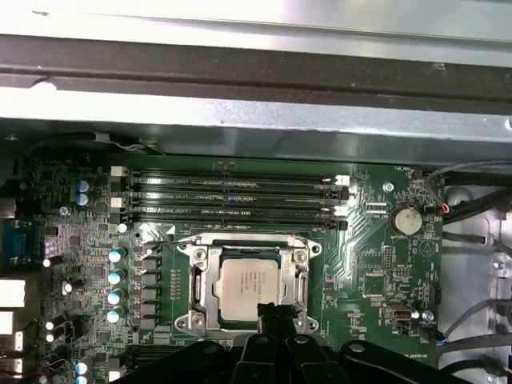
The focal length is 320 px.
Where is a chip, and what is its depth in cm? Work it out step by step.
Position in the image: (248, 283)
Opposite edges: (215, 289), (279, 289)
Apparent size = 279 - 215 = 64 px
Physical size ~ 4.4 cm
Distance = focal length * physical size / apparent size = 320 * 4.4 / 64 = 22.0 cm
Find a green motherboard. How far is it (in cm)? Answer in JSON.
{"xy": [372, 218], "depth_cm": 23.1}
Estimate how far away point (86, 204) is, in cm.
21.6
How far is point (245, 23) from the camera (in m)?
0.25
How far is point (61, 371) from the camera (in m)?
0.22
